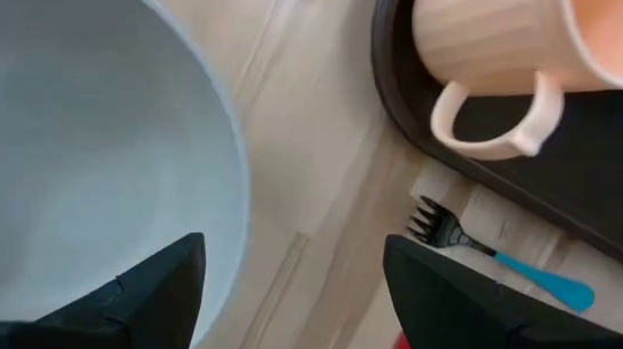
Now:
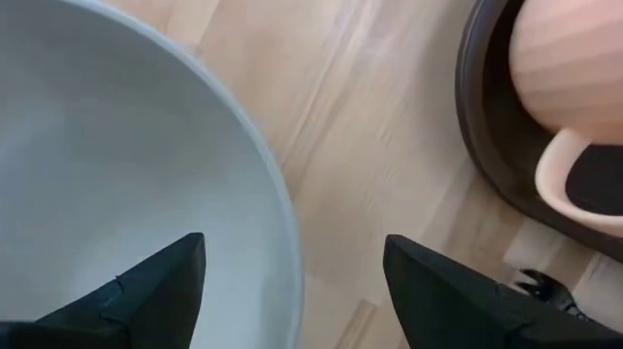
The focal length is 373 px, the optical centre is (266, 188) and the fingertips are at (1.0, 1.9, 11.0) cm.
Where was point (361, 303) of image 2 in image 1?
[297, 235]
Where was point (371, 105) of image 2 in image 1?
[303, 58]
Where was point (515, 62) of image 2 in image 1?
[416, 25]
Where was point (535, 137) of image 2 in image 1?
[429, 90]
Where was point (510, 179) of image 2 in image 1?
[413, 124]
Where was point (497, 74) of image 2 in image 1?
[402, 36]
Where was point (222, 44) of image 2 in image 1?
out of view
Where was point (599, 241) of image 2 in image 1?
[478, 173]
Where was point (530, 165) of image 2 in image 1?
[426, 114]
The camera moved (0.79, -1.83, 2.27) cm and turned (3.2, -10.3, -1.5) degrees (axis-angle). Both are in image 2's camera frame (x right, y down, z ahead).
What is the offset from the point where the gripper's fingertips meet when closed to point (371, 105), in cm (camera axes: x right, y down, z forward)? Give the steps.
Same point in image 1: (303, 58)
Lens distortion: small
Without the rotation = (303, 58) rotated by (-3.2, 10.3, 1.5) degrees = (375, 79)
Disparity in y = 79 - 105 = -26 px
Pixels from centre = 79 - 188 = -109 px
Depth = (focal length * move down - pixels from centre * move ahead) / disparity = (373 * (-1.83) - (-109) * 2.27) / (-26) = (-682.59 - (-247.43)) / (-26) = -435.16 / (-26) = 16.7 cm
Right of the camera = (x - centre x) * depth / focal length = (371 - 266) * 16.7 / 373 = 4.7 cm
Down from the camera = (y - centre y) * depth / focal length = (105 - 188) * 16.7 / 373 = -3.7 cm
From the fingertips = (right, down, depth) - fingertips = (4.7, -3.7, 16.7) - (1.0, 1.9, 11.0) = (3.7, -5.6, 5.7) cm
Would the fingertips close on that exact spot? no
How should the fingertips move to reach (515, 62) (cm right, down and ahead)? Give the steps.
Same point in image 1: (416, 25)
Lens distortion: small
Without the rotation = (416, 25) rotated by (-3.2, 10.3, 1.5) degrees = (501, 40)
Disparity in y = 40 - 62 = -22 px
Pixels from centre = 40 - 188 = -148 px
Depth = (focal length * move down - pixels from centre * move ahead) / disparity = (373 * (-1.83) - (-148) * 2.27) / (-22) = (-682.59 - (-335.96)) / (-22) = -346.63 / (-22) = 15.8 cm
Right of the camera ~ 10.7 cm
Down from the camera ~ -5.4 cm
From the fingertips = (right, down, depth) - fingertips = (10.7, -5.4, 15.8) - (1.0, 1.9, 11.0) = (9.7, -7.3, 4.8) cm
Would the fingertips close on that exact spot? no
